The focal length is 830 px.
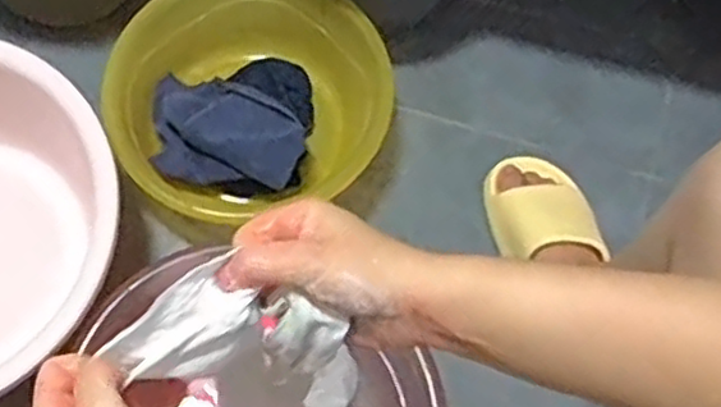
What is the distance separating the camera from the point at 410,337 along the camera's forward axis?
1.355 feet

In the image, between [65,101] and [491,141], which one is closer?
[65,101]

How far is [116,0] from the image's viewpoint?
0.987 m

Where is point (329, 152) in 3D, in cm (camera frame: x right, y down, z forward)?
(-3.8, -5.6, 93.8)

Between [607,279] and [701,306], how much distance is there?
0.040 meters

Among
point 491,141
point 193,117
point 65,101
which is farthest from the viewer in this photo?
point 491,141

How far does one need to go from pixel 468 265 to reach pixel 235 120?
49.3 centimetres

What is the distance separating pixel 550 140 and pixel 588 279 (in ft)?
1.914

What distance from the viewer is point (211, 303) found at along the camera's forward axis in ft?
1.321

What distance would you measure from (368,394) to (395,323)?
0.401 m

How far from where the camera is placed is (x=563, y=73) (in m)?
1.008

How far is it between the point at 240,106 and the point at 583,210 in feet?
1.228

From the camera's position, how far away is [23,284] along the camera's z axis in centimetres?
87.6

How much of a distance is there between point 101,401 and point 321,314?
11.5 cm

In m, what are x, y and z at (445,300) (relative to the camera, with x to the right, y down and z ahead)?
(0.039, 0.047, 0.404)

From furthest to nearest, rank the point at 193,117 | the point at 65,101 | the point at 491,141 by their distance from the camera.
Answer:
the point at 491,141, the point at 193,117, the point at 65,101

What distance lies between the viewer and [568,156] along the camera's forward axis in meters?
0.967

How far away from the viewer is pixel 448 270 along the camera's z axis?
0.411 metres

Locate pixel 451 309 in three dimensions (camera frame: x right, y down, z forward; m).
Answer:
(0.042, 0.051, 0.404)

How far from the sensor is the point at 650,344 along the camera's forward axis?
393 millimetres

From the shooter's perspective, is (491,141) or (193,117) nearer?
(193,117)

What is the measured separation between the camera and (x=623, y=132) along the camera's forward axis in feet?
3.224

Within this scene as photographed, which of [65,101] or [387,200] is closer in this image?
[65,101]
